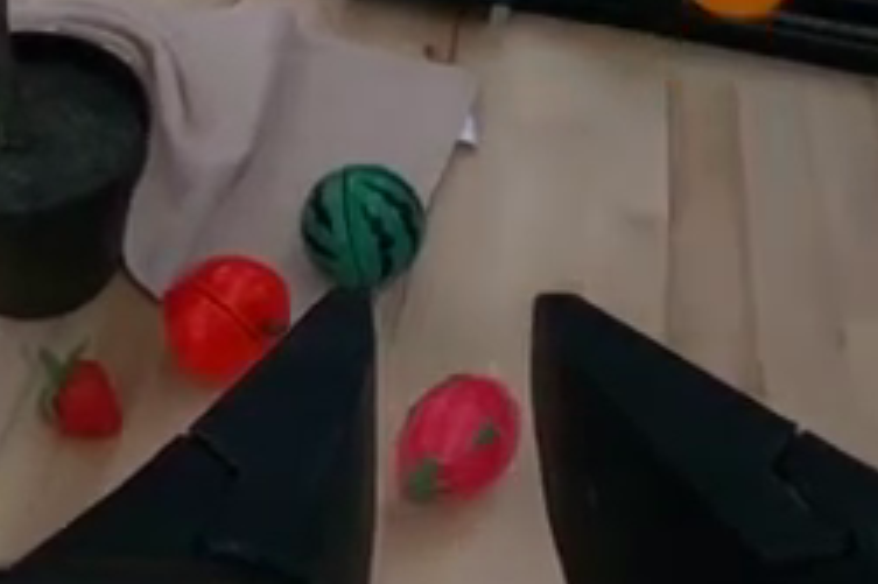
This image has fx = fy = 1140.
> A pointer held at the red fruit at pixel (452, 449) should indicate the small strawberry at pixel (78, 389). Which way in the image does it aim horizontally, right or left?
left
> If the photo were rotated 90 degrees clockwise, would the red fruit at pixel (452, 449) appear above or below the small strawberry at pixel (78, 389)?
below
